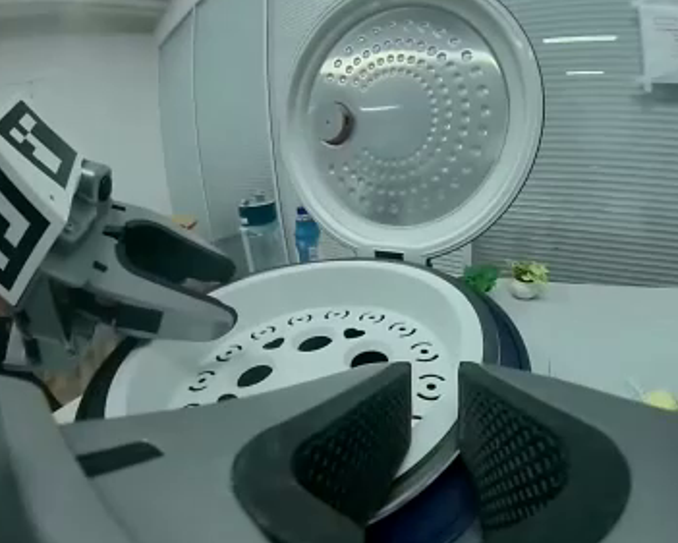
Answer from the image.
If I'm looking through this camera, how far away is the steamer tray seen at x=310, y=327? [cm] Answer in JSON.
=> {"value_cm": 24.5}
Of pixel x=255, y=155 and pixel x=178, y=145, which one is farther from the camera? Answer in JSON.
=> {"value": "pixel x=178, y=145"}
Determine the distance from the steamer tray seen at x=310, y=327 to pixel x=565, y=151. [cm] Answer in JSON.
=> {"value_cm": 82.4}
How far does the camera sit from pixel x=565, y=151? [cm] Answer in JSON.
=> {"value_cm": 60.3}
What is the depth value of pixel x=655, y=296? [cm] Answer in JSON.
=> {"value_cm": 38.1}
At what distance from the camera does pixel x=257, y=113 appear? [cm] Answer in JSON.
=> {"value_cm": 153.4}
Range to pixel x=522, y=126? [cm] Answer in JSON.
=> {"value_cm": 17.2}
